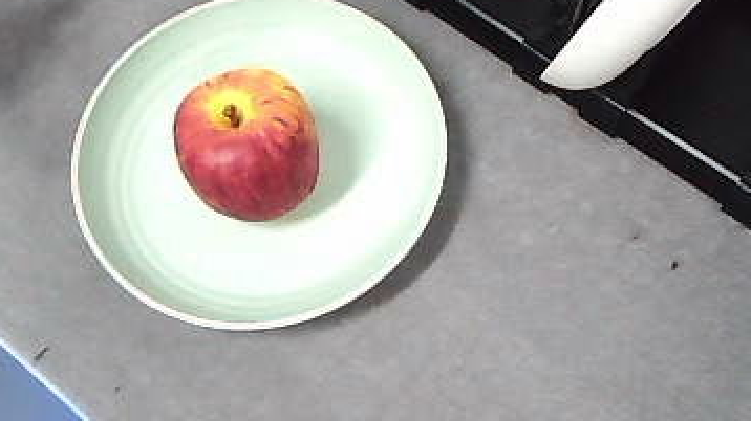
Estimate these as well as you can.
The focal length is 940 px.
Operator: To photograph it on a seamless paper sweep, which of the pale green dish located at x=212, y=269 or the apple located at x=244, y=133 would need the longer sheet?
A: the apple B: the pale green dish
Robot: B
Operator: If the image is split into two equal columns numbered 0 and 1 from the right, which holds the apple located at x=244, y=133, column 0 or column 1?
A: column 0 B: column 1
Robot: B
